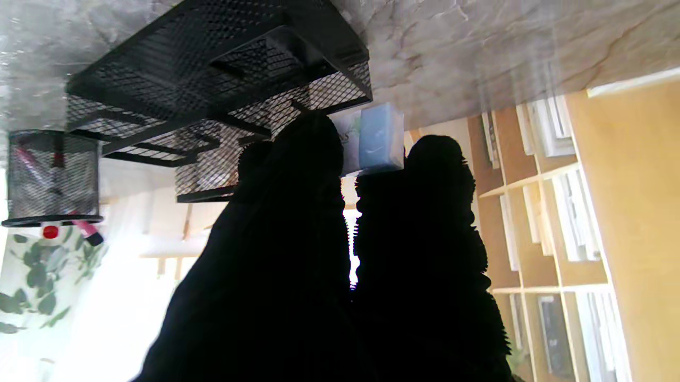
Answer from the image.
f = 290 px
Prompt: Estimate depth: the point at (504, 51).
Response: 23.4 centimeters

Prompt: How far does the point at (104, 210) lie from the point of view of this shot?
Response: 83.0 centimeters

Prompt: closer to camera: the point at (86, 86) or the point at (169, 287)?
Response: The point at (86, 86)

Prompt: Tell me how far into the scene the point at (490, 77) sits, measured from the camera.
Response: 27.7 centimeters

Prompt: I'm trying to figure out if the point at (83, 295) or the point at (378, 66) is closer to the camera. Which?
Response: The point at (378, 66)

